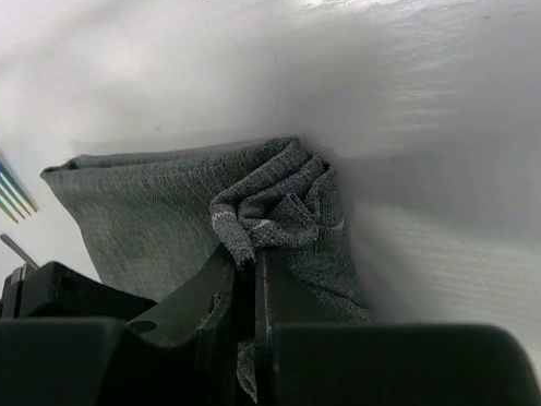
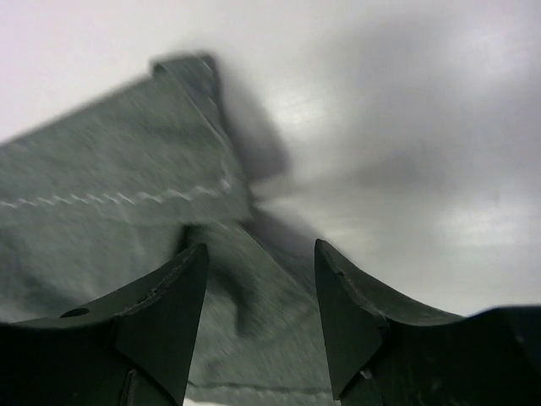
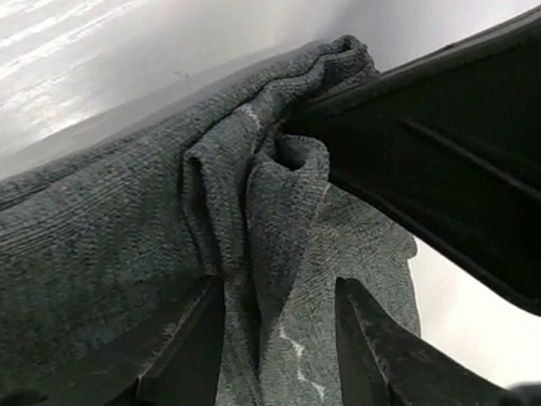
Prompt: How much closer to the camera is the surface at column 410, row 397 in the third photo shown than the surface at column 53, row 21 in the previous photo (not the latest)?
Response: 152 millimetres

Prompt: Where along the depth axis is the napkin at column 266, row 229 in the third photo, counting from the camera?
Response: 151 millimetres

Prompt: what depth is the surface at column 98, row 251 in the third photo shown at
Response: 135 millimetres

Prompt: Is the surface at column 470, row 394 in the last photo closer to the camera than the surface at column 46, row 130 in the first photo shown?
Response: yep

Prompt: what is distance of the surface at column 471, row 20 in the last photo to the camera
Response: 217 millimetres

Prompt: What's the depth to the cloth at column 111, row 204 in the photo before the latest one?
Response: 250 millimetres

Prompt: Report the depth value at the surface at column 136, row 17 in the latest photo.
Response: 133 millimetres

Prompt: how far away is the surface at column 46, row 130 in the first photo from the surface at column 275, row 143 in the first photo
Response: 179 millimetres

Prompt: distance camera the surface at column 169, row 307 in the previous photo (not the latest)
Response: 93 millimetres

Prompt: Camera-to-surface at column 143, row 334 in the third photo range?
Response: 102 millimetres

